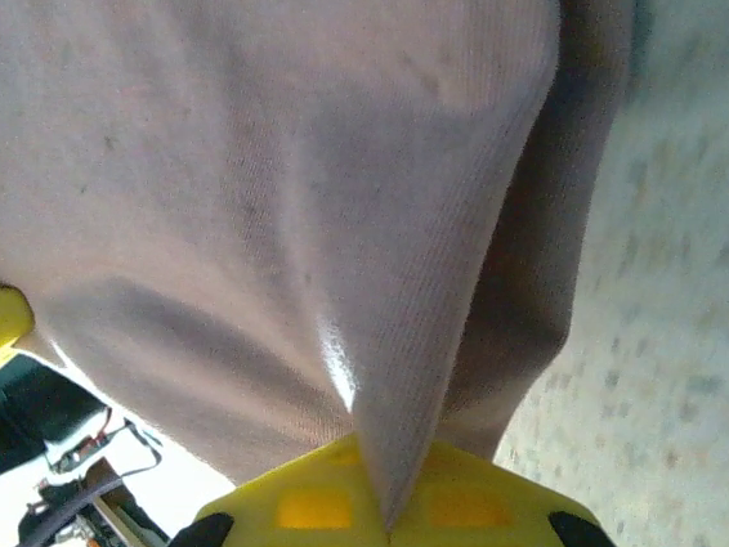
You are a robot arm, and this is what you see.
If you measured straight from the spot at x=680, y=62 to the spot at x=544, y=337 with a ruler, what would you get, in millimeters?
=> I'd say 52mm.
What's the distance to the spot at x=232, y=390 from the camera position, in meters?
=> I'd estimate 0.143m.
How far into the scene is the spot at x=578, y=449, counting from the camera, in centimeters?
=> 12.6cm from the camera.
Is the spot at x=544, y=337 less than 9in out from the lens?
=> Yes
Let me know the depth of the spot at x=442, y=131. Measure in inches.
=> About 3.2in from the camera.
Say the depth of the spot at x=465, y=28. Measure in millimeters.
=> Approximately 75mm.
